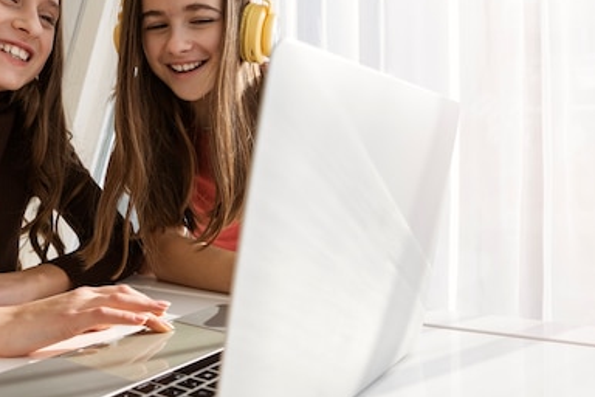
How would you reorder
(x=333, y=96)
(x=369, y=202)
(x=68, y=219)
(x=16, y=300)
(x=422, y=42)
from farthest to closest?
(x=422, y=42) → (x=68, y=219) → (x=16, y=300) → (x=369, y=202) → (x=333, y=96)

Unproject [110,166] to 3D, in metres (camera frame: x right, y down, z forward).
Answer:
(-0.35, -0.06, 1.07)

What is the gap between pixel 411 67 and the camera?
4.41ft

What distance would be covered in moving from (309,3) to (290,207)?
4.19ft

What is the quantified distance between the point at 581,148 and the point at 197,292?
31.9 inches

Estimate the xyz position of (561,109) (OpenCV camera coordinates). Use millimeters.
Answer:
(518, -179, 1220)

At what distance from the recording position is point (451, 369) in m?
0.55

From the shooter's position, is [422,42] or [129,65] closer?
[129,65]

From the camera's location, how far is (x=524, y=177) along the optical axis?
1.26m

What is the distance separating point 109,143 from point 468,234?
123 cm

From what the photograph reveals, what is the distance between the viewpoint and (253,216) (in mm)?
277

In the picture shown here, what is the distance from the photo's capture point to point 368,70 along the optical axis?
0.37 metres

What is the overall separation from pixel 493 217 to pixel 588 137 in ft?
0.77

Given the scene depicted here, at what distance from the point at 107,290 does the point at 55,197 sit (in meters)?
0.46

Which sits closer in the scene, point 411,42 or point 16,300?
point 16,300

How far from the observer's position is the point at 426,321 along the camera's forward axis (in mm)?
730

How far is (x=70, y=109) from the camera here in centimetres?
183

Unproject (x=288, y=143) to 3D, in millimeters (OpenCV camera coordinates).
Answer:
(-4, -27, 288)

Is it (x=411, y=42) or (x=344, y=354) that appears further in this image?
(x=411, y=42)

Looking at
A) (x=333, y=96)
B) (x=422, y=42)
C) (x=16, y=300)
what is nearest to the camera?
(x=333, y=96)

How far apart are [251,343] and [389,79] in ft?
0.67

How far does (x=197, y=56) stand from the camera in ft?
3.54

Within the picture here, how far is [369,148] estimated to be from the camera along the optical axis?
0.38m
